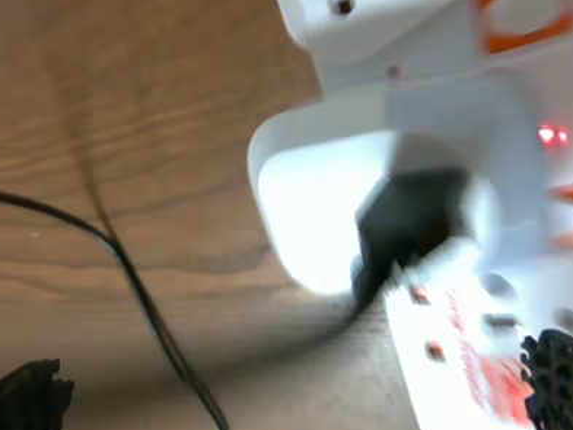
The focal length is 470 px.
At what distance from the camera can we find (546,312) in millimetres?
135

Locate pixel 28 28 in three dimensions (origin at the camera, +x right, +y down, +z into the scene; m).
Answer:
(-0.110, -0.080, 0.198)

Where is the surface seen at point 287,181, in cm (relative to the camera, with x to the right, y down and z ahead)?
(0.0, -0.8, 11.1)

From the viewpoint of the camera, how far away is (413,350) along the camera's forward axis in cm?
16.0

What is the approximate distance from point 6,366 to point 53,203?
184mm

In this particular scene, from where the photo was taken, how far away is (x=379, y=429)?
0.220 m

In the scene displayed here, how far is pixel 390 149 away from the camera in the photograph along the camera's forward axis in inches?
3.81

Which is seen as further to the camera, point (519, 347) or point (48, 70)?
point (48, 70)

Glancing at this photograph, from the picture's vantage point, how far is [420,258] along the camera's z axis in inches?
3.93

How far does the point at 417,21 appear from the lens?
4.42 inches

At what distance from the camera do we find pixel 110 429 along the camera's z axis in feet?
1.072

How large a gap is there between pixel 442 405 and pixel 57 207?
0.202m

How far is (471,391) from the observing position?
6.17 inches

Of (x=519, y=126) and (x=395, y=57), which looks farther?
(x=395, y=57)

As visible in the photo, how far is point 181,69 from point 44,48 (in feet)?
0.229

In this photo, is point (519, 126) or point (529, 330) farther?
point (529, 330)

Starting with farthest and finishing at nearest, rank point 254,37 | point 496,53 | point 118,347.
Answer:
point 118,347 → point 254,37 → point 496,53

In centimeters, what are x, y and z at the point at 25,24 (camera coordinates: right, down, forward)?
(-11.1, -8.1, 19.7)

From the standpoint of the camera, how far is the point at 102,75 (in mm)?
193

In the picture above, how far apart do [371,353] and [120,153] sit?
139 millimetres

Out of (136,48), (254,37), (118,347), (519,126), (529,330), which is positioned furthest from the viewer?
(118,347)

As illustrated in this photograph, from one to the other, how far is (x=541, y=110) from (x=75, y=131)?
187 mm

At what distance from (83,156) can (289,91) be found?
0.111 m
